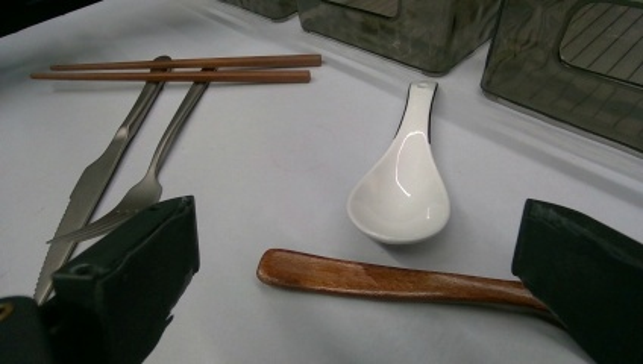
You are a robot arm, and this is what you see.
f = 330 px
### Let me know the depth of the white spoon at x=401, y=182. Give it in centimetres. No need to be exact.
It's 15 centimetres away.

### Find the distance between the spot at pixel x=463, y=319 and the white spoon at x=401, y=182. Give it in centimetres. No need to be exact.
approx 6 centimetres

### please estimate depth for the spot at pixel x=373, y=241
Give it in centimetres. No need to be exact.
The depth is 15 centimetres.

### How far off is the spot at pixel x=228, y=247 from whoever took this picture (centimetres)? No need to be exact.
Estimated at 16 centimetres.

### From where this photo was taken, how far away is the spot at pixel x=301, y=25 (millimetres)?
Maybe 294 millimetres.

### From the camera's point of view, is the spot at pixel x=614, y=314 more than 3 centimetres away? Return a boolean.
True

